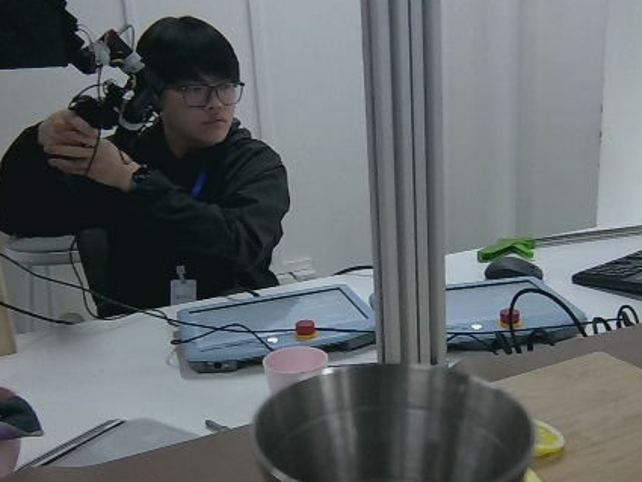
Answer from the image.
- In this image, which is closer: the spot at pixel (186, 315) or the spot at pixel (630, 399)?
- the spot at pixel (630, 399)
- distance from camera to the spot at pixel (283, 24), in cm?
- about 264 cm
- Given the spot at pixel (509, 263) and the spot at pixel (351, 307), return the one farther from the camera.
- the spot at pixel (509, 263)
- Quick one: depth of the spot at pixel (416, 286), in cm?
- about 63 cm
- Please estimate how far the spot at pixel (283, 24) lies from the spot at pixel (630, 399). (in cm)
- about 229 cm
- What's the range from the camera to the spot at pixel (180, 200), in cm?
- about 138 cm
